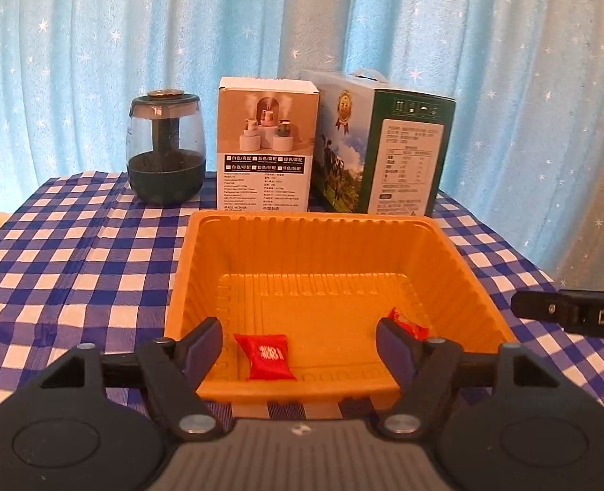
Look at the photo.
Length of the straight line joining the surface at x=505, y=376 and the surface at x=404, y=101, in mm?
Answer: I get 372 mm.
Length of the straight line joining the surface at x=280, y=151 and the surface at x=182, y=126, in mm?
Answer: I get 152 mm.
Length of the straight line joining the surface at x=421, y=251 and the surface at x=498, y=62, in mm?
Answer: I get 582 mm.
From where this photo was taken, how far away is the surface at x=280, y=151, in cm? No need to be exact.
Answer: About 46 cm from the camera.
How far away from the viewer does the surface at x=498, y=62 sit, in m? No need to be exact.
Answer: Roughly 0.63 m from the viewpoint.
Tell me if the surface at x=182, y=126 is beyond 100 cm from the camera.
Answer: No
